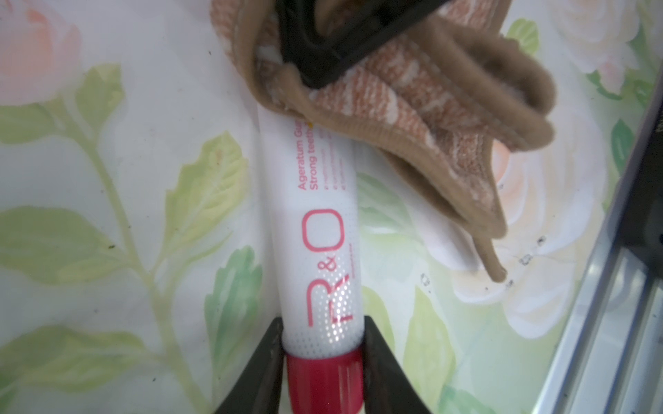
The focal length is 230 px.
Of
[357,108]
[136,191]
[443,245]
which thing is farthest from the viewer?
[443,245]

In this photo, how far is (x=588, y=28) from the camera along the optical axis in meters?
0.151

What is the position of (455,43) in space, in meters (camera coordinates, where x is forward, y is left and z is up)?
(0.062, -0.034, 0.040)

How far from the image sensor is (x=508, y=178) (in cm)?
12.7

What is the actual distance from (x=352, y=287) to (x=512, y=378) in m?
0.102

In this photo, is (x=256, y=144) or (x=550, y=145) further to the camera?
(x=550, y=145)

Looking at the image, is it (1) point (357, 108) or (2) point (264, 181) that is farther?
(2) point (264, 181)

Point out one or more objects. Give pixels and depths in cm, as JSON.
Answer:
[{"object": "toothpaste tube", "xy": [319, 223], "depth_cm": 8.1}, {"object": "brown striped cloth", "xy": [430, 118], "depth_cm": 7.3}]

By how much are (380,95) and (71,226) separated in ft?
0.395

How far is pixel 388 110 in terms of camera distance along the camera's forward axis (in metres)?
0.068

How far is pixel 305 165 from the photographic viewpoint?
8.3 centimetres

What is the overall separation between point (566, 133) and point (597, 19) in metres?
0.086

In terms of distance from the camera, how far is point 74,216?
8.8 centimetres

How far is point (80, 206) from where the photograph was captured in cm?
8.9

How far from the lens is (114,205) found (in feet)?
0.298

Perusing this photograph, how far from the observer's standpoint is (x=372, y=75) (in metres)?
0.069

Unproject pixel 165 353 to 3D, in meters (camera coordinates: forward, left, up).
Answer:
(0.088, 0.061, -0.054)

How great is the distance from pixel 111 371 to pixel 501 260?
17.6cm
